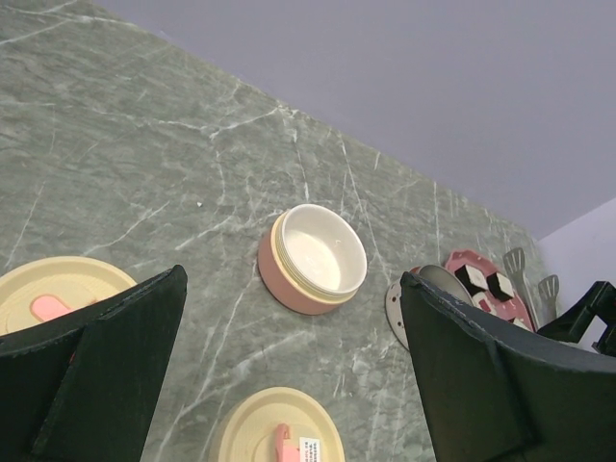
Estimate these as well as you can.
Q1. Can you tell how far the point at 133,146 is from the camera?
A1. 0.407 m.

Q2. How far from the point at 341,359 is the point at 167,339?
A2. 0.302 m.

Q3. What depth does the camera see the point at 323,273 at?
A3. 0.437 m.

Q4. Need to know the nearer one: the point at 167,339 or the point at 404,372.
A4. The point at 167,339.

Q5. From where this photo was taken, how far away is the point at 341,359?
A5. 0.405 m.

Q6. Work out how far the point at 204,233 is from the camera's viewpoint.
A6. 0.397 m.

Q7. What's the range from the camera to the point at 269,232?
A7. 0.399 m.

Q8. From the point at 404,372, how far is the point at 323,273?
A8. 0.152 m.

